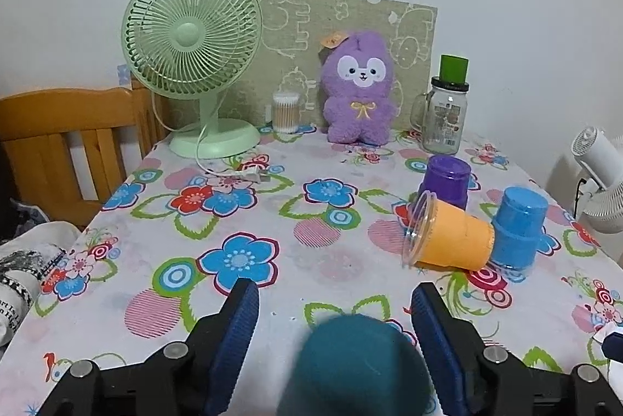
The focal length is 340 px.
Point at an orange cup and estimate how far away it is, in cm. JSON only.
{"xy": [450, 235], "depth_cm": 30.6}
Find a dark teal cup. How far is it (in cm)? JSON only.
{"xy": [356, 386], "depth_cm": 10.8}
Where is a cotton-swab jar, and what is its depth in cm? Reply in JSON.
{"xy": [286, 112], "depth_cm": 65.4}
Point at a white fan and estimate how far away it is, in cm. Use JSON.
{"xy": [619, 178], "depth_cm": 62.2}
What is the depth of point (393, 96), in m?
0.703
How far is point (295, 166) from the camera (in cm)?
53.7
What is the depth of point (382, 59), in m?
0.610
